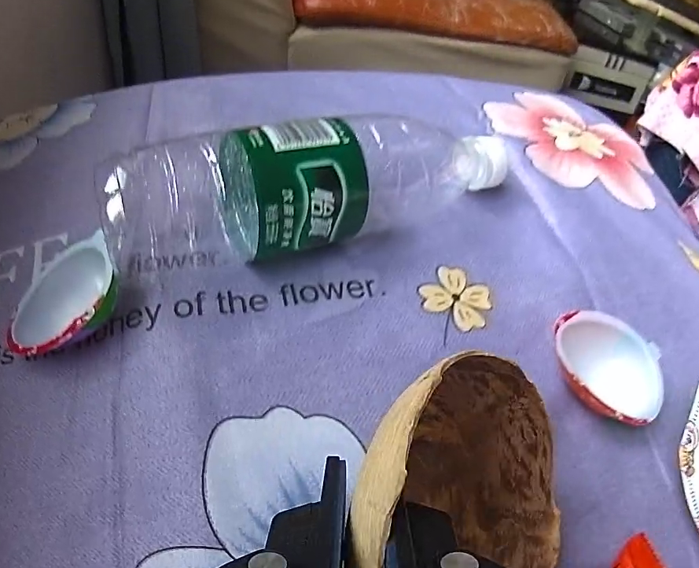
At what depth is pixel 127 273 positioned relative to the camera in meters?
0.224

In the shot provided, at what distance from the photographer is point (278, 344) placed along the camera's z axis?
215mm

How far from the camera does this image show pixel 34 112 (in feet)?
1.098

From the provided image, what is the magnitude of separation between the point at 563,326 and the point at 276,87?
0.282 meters

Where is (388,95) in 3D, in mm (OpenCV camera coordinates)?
(30, -152, 368)

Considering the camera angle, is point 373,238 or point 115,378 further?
point 373,238

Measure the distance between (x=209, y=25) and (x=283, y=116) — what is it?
650 millimetres

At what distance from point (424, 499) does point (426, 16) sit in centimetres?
95.4

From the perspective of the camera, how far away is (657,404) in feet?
0.646

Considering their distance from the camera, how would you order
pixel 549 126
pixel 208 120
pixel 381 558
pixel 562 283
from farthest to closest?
1. pixel 549 126
2. pixel 208 120
3. pixel 562 283
4. pixel 381 558

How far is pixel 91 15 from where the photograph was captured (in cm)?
71.2

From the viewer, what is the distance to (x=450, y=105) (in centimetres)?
36.8

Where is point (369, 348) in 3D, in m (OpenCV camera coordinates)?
(0.009, 0.029, 0.221)

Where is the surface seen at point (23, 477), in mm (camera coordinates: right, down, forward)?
(-142, 77, 161)

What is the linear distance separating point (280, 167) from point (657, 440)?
227 millimetres

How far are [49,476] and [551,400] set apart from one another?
0.232m

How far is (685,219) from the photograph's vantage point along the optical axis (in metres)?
0.324

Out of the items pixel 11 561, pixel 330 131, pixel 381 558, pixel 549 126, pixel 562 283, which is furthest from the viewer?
pixel 549 126

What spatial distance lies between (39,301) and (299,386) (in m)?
0.136

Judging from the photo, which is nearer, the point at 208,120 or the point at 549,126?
the point at 208,120

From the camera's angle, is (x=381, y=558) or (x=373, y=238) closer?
(x=381, y=558)

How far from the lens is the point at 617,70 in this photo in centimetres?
122.6

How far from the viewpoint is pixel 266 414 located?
0.635 feet
